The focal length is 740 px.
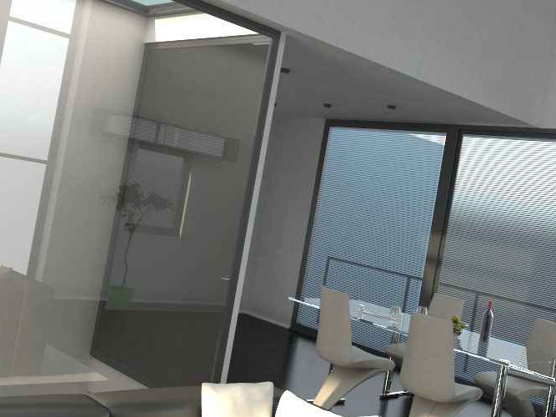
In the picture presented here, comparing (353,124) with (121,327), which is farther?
(353,124)

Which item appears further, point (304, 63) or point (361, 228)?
point (361, 228)

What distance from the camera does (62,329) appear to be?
426 centimetres

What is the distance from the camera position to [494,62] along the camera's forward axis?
256 inches

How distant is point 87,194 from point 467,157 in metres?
4.69

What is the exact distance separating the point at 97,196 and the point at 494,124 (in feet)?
15.0

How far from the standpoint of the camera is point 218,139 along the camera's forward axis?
481cm

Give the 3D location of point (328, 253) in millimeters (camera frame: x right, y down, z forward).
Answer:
(625, 545, 9056)

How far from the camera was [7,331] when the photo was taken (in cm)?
405

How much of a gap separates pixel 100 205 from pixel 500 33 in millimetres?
4040

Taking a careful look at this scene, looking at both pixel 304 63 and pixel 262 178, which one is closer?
pixel 304 63

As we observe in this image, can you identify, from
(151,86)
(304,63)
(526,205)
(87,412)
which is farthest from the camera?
(526,205)

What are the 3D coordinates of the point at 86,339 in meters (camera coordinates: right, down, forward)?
(-1.11, 0.75, 4.37)

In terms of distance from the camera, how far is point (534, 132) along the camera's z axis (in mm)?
7169

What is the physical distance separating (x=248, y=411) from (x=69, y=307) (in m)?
1.56

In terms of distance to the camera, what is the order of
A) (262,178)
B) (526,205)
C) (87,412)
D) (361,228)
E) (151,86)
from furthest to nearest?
(262,178) > (361,228) > (526,205) > (151,86) > (87,412)

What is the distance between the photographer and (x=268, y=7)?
4752 mm

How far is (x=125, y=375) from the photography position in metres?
4.57

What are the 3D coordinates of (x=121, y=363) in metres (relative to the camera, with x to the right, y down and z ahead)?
(-0.94, 0.93, 4.54)

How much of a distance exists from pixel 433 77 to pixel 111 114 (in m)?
2.83

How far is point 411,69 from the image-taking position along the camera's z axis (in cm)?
575

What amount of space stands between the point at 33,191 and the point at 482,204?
4897 millimetres

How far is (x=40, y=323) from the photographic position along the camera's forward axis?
4169 millimetres
